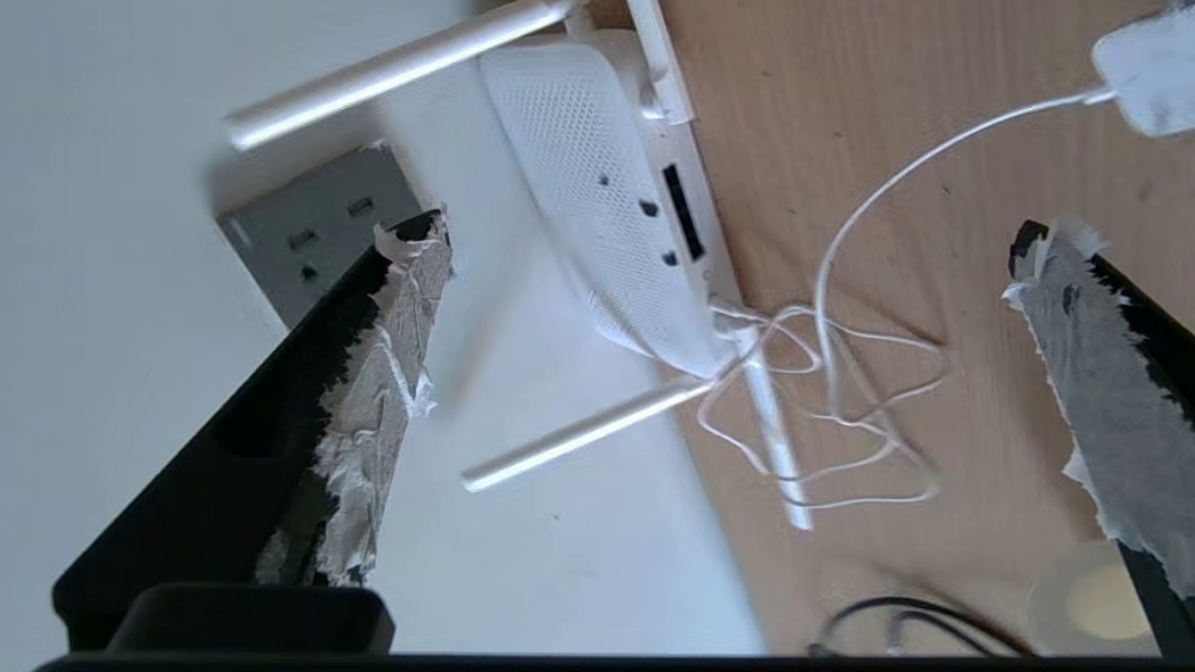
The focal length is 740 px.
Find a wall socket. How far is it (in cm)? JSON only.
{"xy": [301, 232], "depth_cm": 36.4}
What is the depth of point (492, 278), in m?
0.45
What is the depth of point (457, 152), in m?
0.41
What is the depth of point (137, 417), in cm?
34.6
